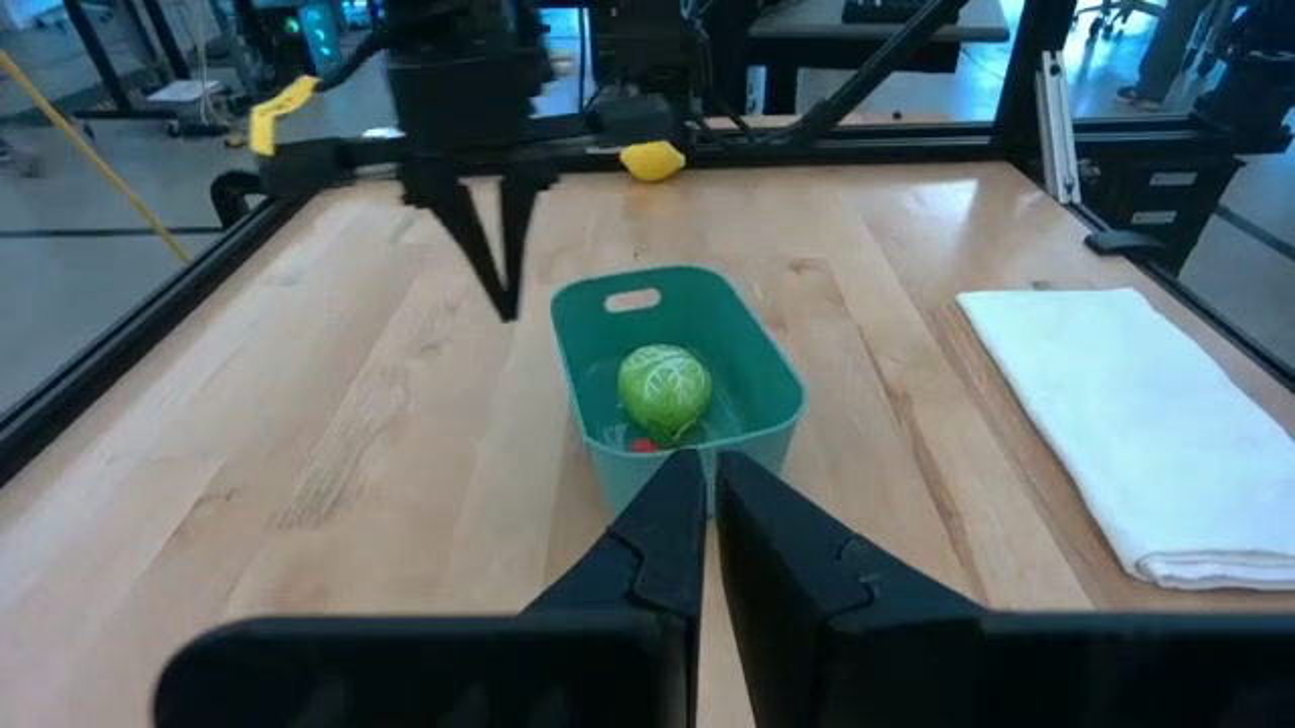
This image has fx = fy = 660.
- How wide does the hand have to open to take the light green round toy at <662, 377>, in centimetres? Roughly is fine. Don't use digits.
- Five centimetres
